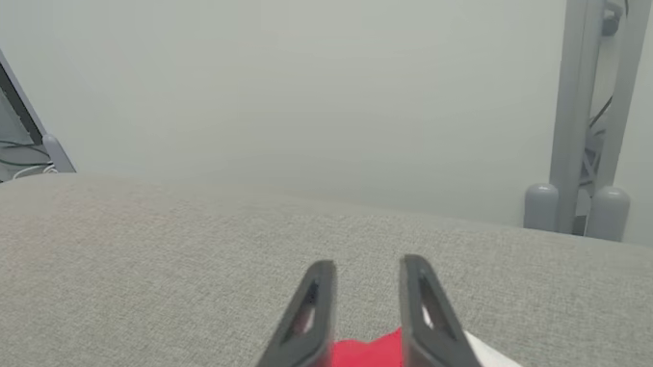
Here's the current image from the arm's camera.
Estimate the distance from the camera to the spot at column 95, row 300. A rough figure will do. ~30 cm
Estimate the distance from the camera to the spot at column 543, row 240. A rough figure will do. ~29 cm
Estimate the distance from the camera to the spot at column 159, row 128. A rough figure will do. ~84 cm
